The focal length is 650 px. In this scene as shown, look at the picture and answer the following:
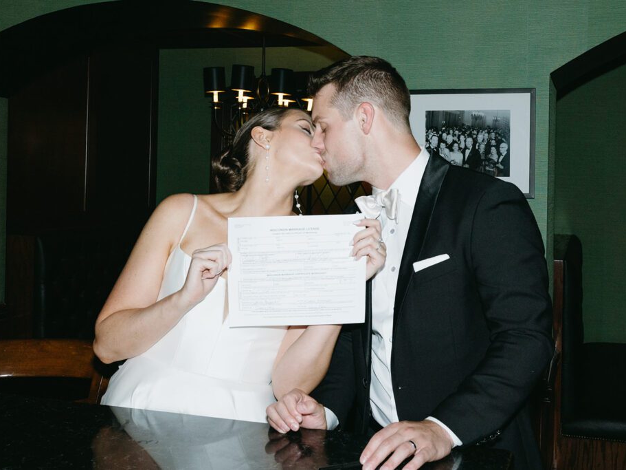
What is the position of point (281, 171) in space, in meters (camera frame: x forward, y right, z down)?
(2.26, -0.11, -0.22)

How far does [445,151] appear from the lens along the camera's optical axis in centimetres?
295

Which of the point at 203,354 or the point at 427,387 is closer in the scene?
the point at 427,387

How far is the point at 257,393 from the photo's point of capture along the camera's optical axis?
207 cm

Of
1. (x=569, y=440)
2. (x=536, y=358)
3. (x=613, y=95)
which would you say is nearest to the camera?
(x=536, y=358)

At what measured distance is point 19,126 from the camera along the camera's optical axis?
13.9 feet

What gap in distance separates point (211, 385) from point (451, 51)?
1.84 meters

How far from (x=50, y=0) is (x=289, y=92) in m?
2.64

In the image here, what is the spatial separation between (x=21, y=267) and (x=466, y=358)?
323cm

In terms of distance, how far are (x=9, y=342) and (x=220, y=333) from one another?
65 centimetres

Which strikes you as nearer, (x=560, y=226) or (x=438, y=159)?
(x=438, y=159)

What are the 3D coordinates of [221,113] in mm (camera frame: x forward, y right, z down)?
(7596, -1072, -1428)

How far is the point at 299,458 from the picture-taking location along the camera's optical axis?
115 centimetres

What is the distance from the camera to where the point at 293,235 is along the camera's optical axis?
5.33ft

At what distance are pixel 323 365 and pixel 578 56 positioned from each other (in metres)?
1.83

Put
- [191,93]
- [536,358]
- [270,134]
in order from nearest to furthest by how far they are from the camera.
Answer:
[536,358] < [270,134] < [191,93]

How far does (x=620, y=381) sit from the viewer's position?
13.8ft

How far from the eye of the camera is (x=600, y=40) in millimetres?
2749

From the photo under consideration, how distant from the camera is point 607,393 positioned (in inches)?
154

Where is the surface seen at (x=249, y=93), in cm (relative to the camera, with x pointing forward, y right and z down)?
(583, -58, -128)

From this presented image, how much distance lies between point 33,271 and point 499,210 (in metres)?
3.22

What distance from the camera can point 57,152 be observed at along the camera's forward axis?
15.4 ft
